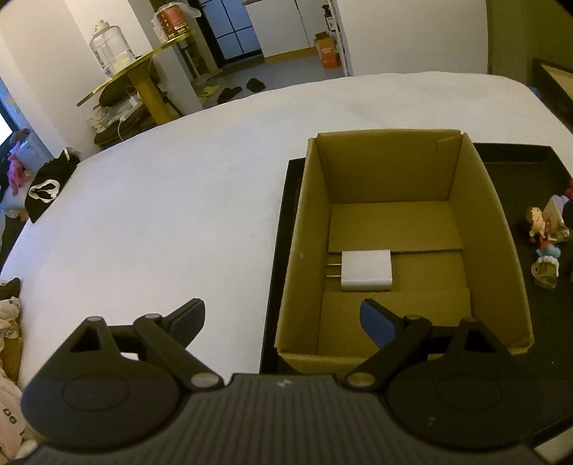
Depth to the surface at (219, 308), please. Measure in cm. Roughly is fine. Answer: 28 centimeters or so.
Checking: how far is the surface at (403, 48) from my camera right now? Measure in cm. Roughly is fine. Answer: 110 centimeters from the camera.
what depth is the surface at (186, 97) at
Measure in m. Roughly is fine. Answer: Approximately 1.58 meters.
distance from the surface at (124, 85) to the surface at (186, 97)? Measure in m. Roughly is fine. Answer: It comes to 0.47 meters.
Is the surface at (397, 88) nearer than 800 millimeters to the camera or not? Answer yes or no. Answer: yes
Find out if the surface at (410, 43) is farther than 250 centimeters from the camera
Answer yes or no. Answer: no
